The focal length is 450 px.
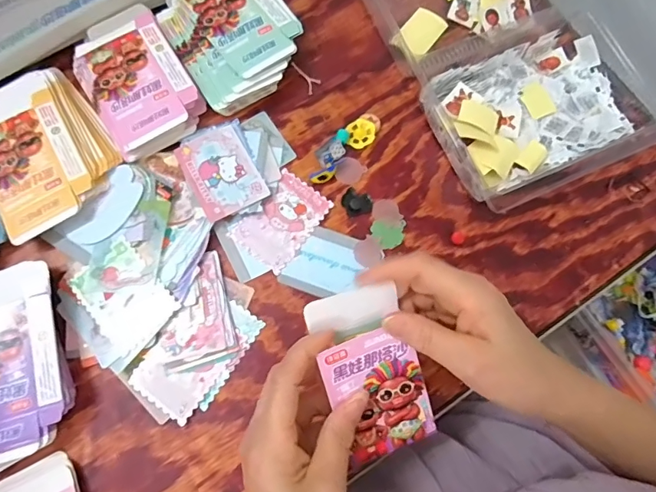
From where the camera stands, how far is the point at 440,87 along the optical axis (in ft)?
1.44

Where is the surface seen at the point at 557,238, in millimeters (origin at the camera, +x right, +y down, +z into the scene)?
(225, -8, 443)

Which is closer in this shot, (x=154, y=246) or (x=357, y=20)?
(x=154, y=246)

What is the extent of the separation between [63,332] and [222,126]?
239mm

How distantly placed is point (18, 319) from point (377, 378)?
0.30 meters

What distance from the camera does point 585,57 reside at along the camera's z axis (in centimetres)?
46.2

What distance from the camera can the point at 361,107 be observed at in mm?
465

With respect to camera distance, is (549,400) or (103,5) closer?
(549,400)

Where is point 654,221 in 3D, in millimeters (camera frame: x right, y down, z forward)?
(325, -25, 449)

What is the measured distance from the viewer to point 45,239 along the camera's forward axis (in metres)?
0.42

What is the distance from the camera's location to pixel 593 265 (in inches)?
17.29

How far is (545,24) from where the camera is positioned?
0.48m

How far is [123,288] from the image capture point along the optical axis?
15.88 inches

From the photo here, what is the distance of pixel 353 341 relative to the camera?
0.30m

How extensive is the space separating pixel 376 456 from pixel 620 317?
1.989 ft

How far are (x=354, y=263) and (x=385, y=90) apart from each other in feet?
0.63

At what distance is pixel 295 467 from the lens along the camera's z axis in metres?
0.27

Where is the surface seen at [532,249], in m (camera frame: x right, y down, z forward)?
(0.197, 0.002, 0.437)

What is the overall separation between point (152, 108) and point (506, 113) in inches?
13.55

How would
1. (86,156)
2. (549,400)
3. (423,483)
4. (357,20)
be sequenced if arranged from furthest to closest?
(357,20), (86,156), (423,483), (549,400)

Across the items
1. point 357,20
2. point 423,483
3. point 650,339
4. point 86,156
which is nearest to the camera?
point 423,483

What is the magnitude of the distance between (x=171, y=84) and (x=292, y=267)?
21.4 cm
